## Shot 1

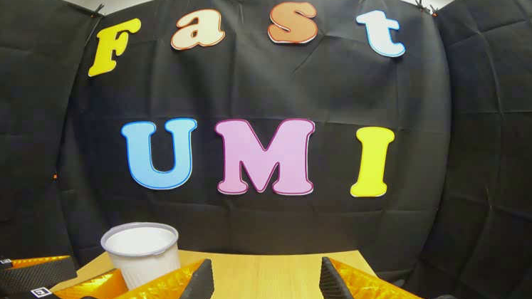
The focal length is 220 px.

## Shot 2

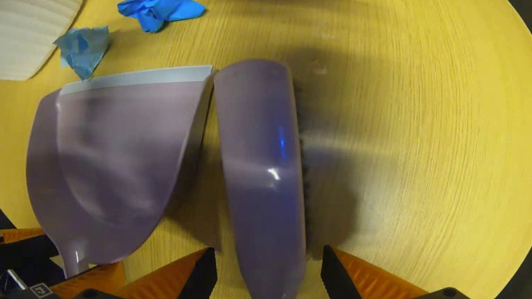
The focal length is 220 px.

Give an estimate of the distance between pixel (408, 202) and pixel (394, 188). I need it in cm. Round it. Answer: 2 centimetres.
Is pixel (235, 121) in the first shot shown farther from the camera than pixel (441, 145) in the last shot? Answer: Yes.
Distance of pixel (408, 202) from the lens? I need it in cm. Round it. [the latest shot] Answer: 15 centimetres.
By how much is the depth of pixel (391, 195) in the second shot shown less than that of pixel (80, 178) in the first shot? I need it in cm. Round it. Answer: 55 centimetres.
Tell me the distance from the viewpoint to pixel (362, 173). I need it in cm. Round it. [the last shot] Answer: 15 centimetres.
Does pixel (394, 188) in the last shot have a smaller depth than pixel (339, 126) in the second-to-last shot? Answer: Yes.
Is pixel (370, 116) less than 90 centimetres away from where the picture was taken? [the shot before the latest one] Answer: Yes.
